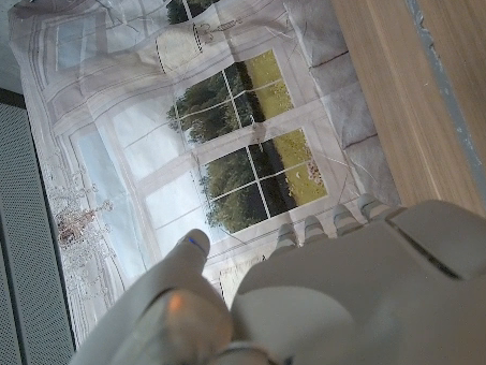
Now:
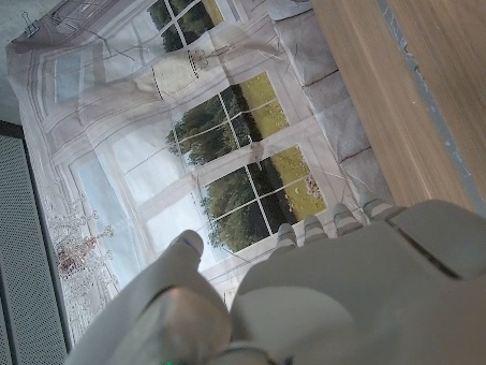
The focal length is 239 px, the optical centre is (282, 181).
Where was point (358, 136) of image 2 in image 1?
[365, 123]
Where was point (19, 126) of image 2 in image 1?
[21, 94]
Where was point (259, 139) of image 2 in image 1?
[261, 119]
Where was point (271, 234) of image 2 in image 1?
[270, 217]
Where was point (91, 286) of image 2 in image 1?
[90, 258]
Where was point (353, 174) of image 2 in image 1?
[357, 161]
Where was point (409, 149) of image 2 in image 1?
[417, 137]
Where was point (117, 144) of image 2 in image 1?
[117, 117]
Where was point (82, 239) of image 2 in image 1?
[81, 212]
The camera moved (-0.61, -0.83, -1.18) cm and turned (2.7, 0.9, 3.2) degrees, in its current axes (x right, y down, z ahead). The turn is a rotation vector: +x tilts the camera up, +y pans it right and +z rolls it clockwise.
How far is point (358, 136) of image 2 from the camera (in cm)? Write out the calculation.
Match in image 1: (365, 123)
Lens distortion: small
With the camera's turn undone = (365, 123) rotated by (-2.7, -0.9, -3.2) degrees = (357, 131)
Shift in y = 131 - 136 = -5 px, too small to triangulate
Estimated depth ≈ 51.7 cm
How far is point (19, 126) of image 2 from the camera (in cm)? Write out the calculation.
Match in image 1: (21, 94)
Lens distortion: small, but non-square pixels can throw off triangulation
Estimated depth ≈ 131.5 cm
